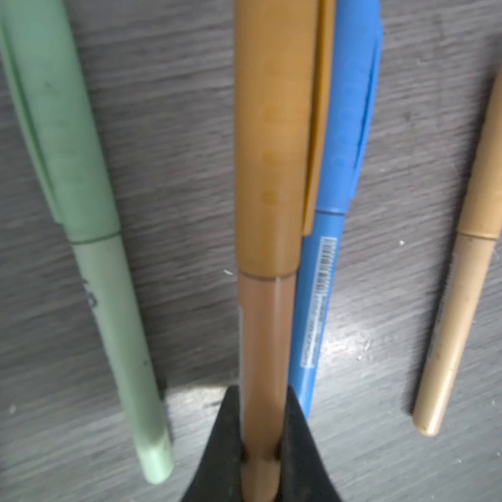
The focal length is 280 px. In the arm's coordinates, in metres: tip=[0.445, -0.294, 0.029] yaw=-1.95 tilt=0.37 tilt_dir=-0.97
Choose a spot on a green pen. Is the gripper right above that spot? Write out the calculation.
Green pen: pixel (31, 23)
Where the gripper would land: (254, 406)
Error right in the picture ≈ -0.051 m
Error up in the picture ≈ 0.099 m
Picture right, in the arm's axes = (cos(yaw), sin(yaw)) = (cos(-1.95), sin(-1.95)) = (-0.370, -0.929)
Picture up, in the arm's axes = (-sin(yaw), cos(yaw)) = (0.929, -0.370)
Move = error right · picture right + error up · picture up = -0.051 · (-0.370, -0.929) + 0.099 · (0.929, -0.370) = (0.111, 0.011) m
Target = tip + move = (0.445, -0.294) + (0.111, 0.011) = (0.556, -0.283) m
Length of the move = √(0.111² + 0.011²) = 0.112 m
Lined up (within 0.02 m)? 0.112 ≥ 0.02, so no
